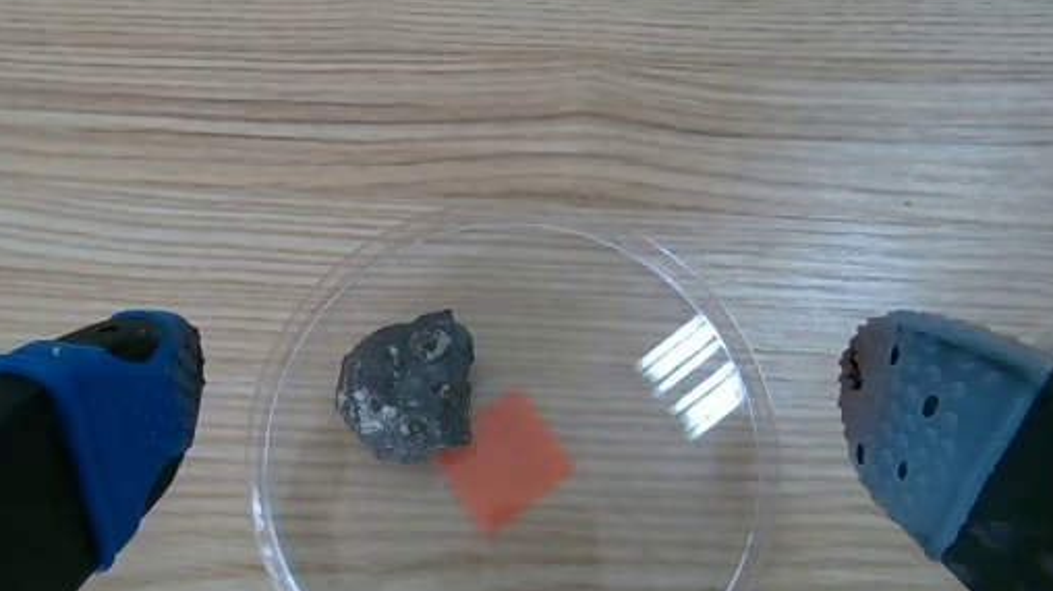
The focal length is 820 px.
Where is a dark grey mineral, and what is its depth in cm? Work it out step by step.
Position in the image: (405, 384)
Opposite edges: (405, 324), (405, 461)
Span in the image = 461 − 324 = 137 px
True span ≈ 2.6 cm
Depth = focal length × true span / span in the image = 820 × 2.6 / 137 = 15.6 cm
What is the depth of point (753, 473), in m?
0.15
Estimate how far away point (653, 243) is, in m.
0.17
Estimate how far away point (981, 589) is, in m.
0.09
